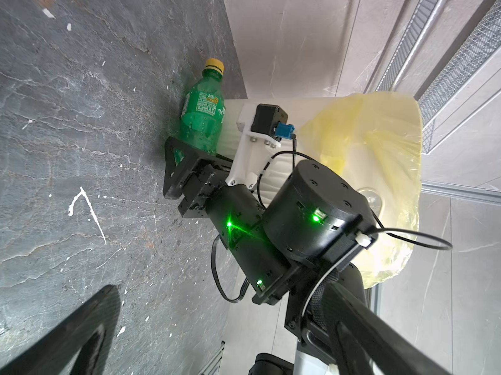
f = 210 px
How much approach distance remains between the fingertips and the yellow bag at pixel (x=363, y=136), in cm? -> Around 18.1 cm to go.
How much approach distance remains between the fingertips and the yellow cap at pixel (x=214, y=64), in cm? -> Around 29.3 cm to go.
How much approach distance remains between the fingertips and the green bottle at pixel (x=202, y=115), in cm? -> Around 22.8 cm to go.
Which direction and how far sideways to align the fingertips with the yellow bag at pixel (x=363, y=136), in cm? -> That's 17.2 cm to the right.
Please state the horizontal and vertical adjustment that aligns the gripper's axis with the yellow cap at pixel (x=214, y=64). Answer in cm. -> You'd move 0.6 cm to the left and 8.8 cm up.
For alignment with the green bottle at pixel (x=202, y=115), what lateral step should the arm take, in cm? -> Best guess: 2.3 cm to the left.
